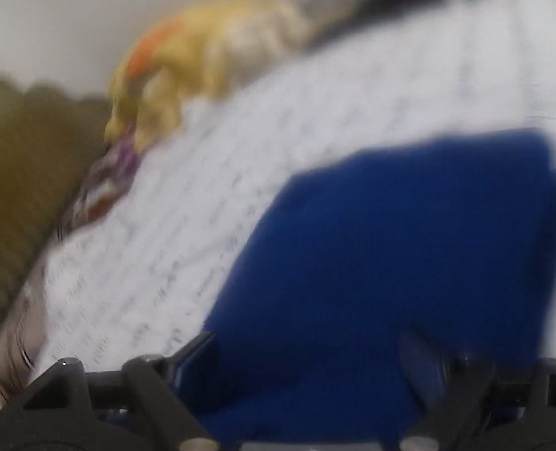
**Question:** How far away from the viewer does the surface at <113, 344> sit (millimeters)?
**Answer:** 381

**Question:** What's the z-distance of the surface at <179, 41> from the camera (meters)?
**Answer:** 0.929

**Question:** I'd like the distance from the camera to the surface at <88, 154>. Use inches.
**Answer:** 64.3

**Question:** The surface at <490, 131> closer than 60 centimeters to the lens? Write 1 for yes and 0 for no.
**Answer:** 1

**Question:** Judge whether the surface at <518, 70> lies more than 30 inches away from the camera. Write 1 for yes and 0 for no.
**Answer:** 0

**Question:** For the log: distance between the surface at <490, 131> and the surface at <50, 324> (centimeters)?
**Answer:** 70.8

